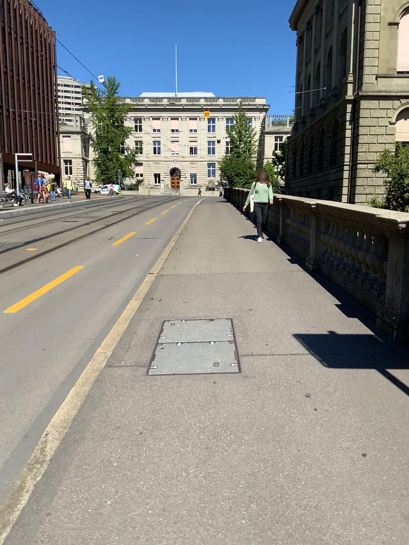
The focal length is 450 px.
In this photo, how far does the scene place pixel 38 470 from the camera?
2.29m

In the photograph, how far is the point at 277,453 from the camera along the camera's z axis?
2359mm

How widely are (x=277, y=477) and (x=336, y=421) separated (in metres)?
0.65

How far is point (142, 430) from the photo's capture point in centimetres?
263

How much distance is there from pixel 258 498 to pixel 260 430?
22.6 inches

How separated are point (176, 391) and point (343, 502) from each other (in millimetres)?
1388

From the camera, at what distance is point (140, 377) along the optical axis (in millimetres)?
3369

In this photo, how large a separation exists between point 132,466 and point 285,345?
2.00 meters

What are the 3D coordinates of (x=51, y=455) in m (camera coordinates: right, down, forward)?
(-0.83, 0.99, 2.43)

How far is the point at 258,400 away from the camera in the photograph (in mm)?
2949

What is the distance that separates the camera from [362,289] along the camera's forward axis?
16.2 feet

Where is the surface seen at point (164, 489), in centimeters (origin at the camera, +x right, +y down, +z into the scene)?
(-19, 102, 211)

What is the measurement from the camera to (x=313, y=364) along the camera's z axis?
3527 mm

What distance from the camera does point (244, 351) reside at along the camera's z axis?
12.5 feet

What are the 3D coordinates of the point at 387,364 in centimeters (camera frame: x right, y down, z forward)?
(139, 71, 346)

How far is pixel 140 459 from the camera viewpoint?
7.68 ft
